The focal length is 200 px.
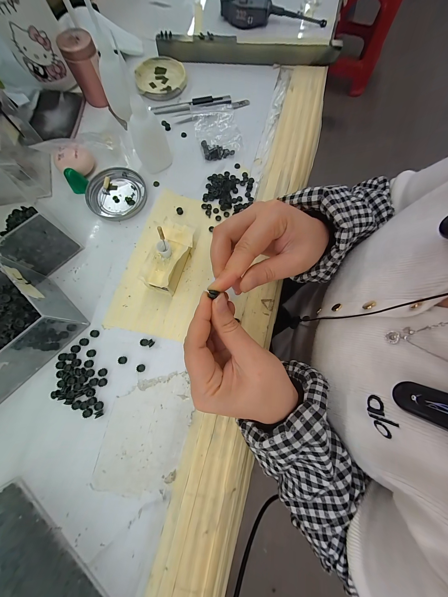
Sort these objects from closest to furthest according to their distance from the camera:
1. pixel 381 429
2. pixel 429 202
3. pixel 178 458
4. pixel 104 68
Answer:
1. pixel 381 429
2. pixel 429 202
3. pixel 178 458
4. pixel 104 68

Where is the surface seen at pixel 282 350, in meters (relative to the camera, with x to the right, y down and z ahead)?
(0.101, 0.089, 0.352)

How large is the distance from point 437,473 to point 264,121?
43.9 cm

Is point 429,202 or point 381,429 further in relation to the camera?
point 429,202

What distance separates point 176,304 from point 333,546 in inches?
11.28

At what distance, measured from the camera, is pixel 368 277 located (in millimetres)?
204

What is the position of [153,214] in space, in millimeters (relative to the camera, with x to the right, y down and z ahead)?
(-97, -116, 281)

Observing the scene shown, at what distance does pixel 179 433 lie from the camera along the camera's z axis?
0.224 m

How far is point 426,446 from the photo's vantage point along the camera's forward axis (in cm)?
12.6

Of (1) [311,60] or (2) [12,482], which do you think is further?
(1) [311,60]

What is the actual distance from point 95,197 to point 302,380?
0.346 m

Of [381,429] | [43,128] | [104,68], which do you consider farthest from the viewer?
[43,128]

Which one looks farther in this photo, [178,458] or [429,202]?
[178,458]

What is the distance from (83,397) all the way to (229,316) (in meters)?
0.197

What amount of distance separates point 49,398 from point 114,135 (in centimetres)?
35.8

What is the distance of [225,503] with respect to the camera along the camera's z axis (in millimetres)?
207

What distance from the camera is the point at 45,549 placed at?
18.9 cm

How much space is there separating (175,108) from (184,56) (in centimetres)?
11.0

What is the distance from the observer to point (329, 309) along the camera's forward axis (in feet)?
0.758

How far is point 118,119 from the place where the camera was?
31.7 centimetres

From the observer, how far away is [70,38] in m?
0.266

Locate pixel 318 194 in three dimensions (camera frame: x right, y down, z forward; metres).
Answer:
(0.090, -0.098, 0.194)

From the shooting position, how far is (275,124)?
0.319 m
